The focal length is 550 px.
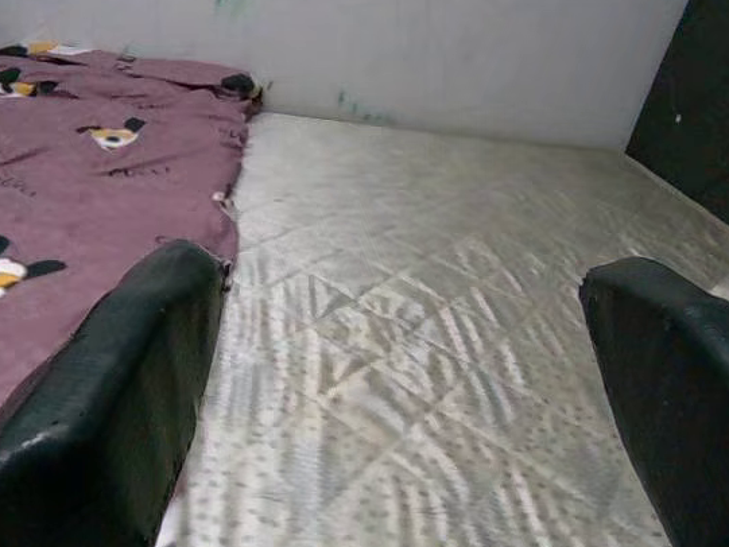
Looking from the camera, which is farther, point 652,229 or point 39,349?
point 652,229

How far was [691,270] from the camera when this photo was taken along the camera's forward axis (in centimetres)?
104.4

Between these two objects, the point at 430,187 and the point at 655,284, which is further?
the point at 430,187

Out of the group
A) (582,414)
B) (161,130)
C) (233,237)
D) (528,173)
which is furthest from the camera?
(528,173)

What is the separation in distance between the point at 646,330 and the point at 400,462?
51.3 centimetres

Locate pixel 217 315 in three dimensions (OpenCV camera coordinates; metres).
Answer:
(-0.027, 0.008, 0.101)

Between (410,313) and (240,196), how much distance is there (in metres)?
0.403

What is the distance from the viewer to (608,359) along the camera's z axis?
9.9 centimetres

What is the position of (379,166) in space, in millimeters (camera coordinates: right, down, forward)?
(31, -238, 1216)

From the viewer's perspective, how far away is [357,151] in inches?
49.82

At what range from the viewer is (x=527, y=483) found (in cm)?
56.9

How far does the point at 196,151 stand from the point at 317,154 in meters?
0.286

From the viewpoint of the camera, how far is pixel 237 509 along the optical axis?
0.493 m

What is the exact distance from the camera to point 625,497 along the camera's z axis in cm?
57.3

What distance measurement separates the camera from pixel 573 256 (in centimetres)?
100.7

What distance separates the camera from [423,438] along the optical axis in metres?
0.595

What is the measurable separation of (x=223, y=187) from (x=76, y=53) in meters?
0.623

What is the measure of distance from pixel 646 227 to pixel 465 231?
450 mm

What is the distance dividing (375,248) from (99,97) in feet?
2.341

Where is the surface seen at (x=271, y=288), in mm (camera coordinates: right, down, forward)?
(-130, 21, 768)

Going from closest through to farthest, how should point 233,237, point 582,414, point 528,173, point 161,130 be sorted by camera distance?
point 582,414, point 233,237, point 161,130, point 528,173

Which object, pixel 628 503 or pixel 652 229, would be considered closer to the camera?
pixel 628 503

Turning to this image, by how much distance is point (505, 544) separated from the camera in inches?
19.98
